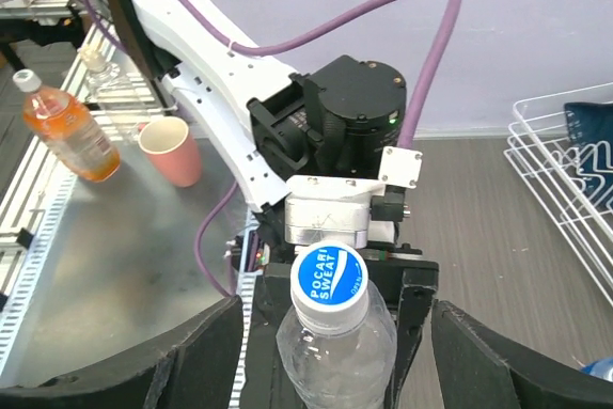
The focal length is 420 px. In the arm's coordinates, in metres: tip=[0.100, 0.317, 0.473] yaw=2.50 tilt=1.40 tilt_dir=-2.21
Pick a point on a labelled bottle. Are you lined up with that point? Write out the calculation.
Labelled bottle: pixel (335, 336)
Where the gripper would land, going straight down: (335, 311)
Gap right in the picture ≈ -0.001 m
Gap up in the picture ≈ -0.001 m
Picture right, in the arm's axes = (cos(yaw), sin(yaw)) = (cos(2.50), sin(2.50)) = (-0.801, 0.598)
Picture up, in the arm's axes = (-sin(yaw), cos(yaw)) = (-0.598, -0.801)
Move = gap right × picture right + gap up × picture up = -0.001 × (-0.801, 0.598) + (-0.001) × (-0.598, -0.801) = (0.001, 0.000) m
Goal = tip + move = (0.100, 0.317) + (0.001, 0.000) = (0.101, 0.317) m
Distance to move = √(0.001² + 0.000²) = 0.001 m
Lined up (within 0.02 m)? 0.001 < 0.02, so yes
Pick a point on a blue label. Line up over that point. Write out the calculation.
Blue label: pixel (331, 271)
Where the gripper would land, going straight down: (335, 311)
Gap right in the picture ≈ -0.002 m
Gap up in the picture ≈ 0.014 m
Picture right, in the arm's axes = (cos(yaw), sin(yaw)) = (cos(2.50), sin(2.50)) = (-0.801, 0.598)
Picture up, in the arm's axes = (-sin(yaw), cos(yaw)) = (-0.598, -0.801)
Move = gap right × picture right + gap up × picture up = -0.002 × (-0.801, 0.598) + 0.014 × (-0.598, -0.801) = (-0.007, -0.012) m
Goal = tip + move = (0.100, 0.317) + (-0.007, -0.012) = (0.093, 0.305) m
Distance to move = √((-0.007)² + (-0.012)²) = 0.014 m
Lined up before moving (within 0.02 m)? 0.014 < 0.02, so yes
